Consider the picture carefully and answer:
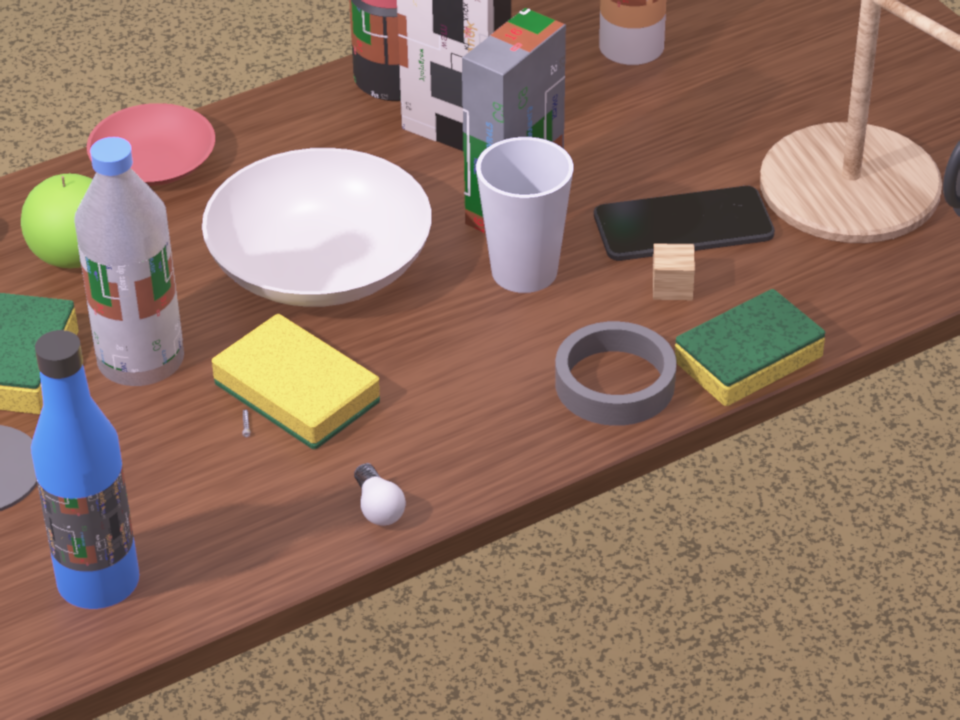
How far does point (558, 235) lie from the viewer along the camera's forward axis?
1983 mm

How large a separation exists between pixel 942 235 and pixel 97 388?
71.6cm

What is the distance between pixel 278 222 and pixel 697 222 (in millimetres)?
355

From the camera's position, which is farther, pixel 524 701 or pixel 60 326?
pixel 524 701

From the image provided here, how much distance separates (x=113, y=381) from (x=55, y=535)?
0.243m

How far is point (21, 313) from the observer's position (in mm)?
1951

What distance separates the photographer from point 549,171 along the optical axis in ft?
6.542

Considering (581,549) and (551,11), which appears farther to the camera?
(581,549)

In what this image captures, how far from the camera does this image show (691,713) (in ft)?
8.819

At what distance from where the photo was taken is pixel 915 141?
2.156m

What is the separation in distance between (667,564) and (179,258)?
0.984 metres

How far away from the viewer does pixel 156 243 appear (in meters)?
1.855

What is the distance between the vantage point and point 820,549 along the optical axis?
2865 millimetres

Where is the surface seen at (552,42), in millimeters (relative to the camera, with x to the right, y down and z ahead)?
(59, -258, 1986)

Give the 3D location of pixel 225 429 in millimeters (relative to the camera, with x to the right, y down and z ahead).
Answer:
(-198, 54, 1899)

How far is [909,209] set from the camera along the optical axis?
2.065 metres

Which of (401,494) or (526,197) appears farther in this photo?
(526,197)
